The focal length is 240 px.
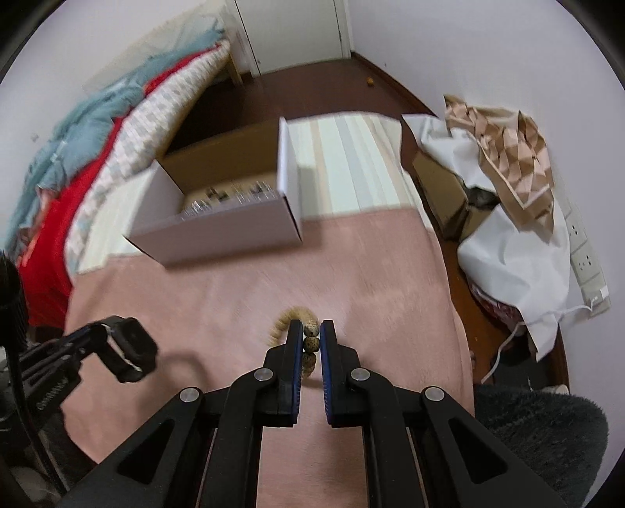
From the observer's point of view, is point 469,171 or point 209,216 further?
point 469,171

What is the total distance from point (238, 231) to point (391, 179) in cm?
18.0

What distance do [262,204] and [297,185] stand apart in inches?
3.37

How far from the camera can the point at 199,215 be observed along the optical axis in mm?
189

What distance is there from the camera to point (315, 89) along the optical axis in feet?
4.330

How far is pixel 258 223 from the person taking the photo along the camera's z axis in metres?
0.207

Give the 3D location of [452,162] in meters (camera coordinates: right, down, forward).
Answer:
(0.397, -0.290, 0.547)

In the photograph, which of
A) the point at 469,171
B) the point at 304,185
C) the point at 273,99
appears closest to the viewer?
the point at 304,185

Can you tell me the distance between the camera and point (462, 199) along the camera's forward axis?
521 millimetres

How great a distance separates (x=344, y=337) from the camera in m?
0.192

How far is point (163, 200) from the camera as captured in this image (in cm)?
26.4

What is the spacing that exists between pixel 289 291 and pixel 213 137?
1411mm

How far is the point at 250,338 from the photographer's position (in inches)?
8.07

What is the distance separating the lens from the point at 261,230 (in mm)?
216

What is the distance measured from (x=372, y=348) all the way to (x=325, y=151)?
0.826 feet

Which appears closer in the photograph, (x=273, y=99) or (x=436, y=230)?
(x=436, y=230)

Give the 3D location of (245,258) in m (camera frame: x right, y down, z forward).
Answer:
(-0.067, -0.008, 0.243)

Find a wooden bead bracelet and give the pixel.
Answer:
(311, 342)
